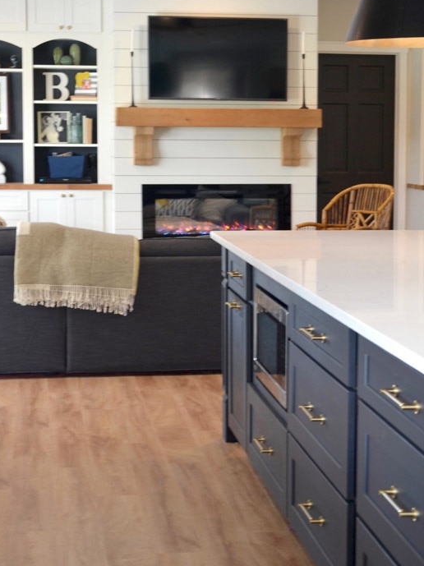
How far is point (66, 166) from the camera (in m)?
8.688
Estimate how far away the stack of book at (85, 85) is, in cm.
865.6
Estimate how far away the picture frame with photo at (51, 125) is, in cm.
878.9
